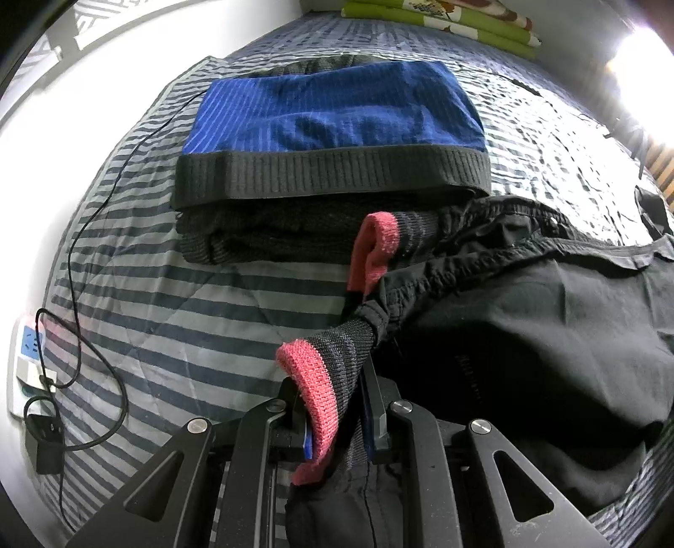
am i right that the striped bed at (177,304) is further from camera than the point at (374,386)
yes
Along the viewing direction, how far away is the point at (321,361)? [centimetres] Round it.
about 8 centimetres
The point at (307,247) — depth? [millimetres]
about 159 millimetres
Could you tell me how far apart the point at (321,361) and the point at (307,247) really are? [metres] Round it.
about 0.09 metres
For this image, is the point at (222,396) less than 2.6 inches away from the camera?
no
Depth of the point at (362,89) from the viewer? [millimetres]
about 162 millimetres
